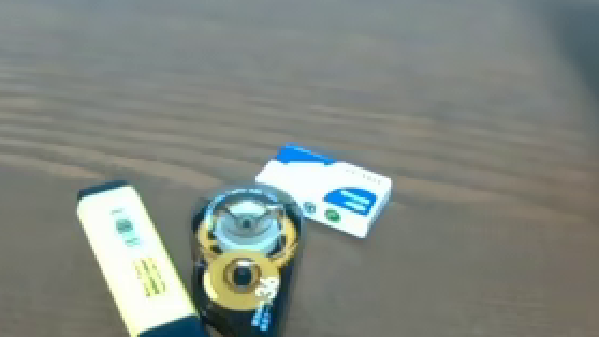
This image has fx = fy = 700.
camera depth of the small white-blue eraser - 30cm
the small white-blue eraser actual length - 5cm
